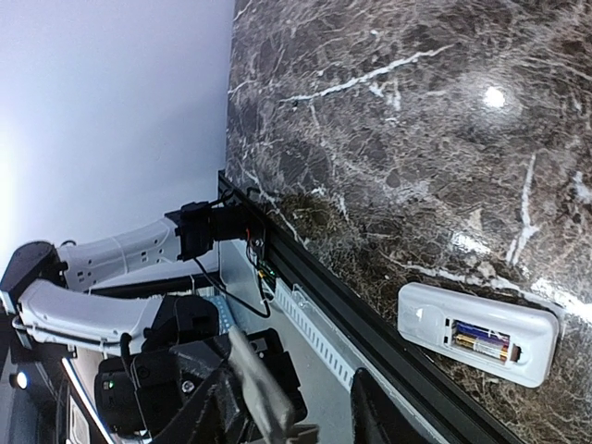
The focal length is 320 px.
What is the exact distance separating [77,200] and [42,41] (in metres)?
0.370

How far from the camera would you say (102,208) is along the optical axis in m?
0.647

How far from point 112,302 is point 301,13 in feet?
1.362

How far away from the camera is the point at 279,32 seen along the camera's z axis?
1.319ft

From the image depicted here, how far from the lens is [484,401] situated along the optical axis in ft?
0.592

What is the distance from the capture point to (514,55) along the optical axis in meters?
0.141

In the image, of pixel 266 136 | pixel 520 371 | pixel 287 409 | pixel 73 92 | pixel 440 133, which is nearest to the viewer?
pixel 287 409

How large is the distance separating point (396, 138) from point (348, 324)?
0.673 feet

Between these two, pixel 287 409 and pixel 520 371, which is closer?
pixel 287 409

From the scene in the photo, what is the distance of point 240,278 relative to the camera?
67.5 cm

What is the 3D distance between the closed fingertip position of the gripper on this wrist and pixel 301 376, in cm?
41.0

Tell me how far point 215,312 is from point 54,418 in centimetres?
522.7

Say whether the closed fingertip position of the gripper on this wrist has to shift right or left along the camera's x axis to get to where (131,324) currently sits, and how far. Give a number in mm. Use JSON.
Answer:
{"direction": "left", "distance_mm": 156}

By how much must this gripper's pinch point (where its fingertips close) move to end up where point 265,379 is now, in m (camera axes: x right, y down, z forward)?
(-0.008, 0.003, 0.007)

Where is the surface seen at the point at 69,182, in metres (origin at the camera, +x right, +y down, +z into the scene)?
(-0.488, -0.090, 0.591)

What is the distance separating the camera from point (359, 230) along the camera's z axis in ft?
1.005

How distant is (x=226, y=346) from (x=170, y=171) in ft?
1.977

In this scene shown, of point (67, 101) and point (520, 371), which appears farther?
point (67, 101)

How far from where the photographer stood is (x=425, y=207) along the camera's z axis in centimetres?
22.9

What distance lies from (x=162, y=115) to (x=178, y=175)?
0.145 m

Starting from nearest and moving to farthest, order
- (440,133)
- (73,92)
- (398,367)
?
(440,133), (398,367), (73,92)

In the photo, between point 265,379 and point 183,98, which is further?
point 183,98

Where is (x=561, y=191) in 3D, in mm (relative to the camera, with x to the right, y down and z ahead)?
(155, -18, 131)

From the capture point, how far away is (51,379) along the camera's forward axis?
373.7cm

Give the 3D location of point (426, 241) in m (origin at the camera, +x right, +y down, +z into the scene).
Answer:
(0.109, 0.015, 0.232)

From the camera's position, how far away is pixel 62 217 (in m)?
0.608

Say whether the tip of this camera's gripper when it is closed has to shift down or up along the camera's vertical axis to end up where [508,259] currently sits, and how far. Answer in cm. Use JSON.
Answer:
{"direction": "up", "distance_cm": 2.8}
